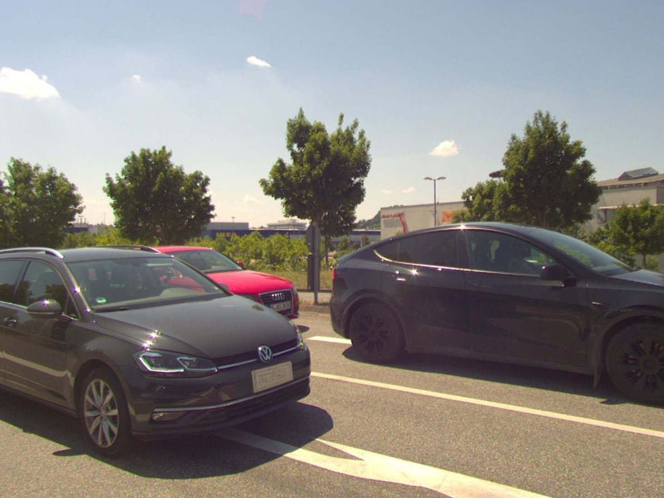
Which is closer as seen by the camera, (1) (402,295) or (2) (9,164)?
(1) (402,295)

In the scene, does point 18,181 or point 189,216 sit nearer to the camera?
point 189,216

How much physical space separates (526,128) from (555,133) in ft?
6.56

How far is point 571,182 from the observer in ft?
87.7

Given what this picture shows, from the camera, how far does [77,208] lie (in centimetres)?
4203

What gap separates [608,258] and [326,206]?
21.3m

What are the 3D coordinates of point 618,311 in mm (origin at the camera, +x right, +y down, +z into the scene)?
(2578, 545, 4932)

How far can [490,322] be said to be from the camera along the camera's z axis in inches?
223

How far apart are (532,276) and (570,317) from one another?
519 millimetres

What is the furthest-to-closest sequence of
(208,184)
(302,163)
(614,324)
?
(208,184)
(302,163)
(614,324)

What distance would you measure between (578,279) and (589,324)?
0.42 metres

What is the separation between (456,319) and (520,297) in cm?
75

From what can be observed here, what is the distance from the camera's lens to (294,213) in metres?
29.3

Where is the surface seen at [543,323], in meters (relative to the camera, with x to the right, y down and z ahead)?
(2.05, 0.70, 5.34)

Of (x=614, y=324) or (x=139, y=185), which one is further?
(x=139, y=185)

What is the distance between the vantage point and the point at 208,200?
3887cm

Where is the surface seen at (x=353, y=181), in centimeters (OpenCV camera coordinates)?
(115, -349, 2910)

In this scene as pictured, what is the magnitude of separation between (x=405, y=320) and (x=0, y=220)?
41.2 meters

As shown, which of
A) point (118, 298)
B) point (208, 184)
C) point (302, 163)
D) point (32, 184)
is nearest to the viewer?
point (118, 298)

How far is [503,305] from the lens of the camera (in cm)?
554

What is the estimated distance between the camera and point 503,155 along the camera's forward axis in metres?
29.2

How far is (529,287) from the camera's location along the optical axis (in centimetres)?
548

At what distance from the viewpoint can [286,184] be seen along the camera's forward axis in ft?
92.3
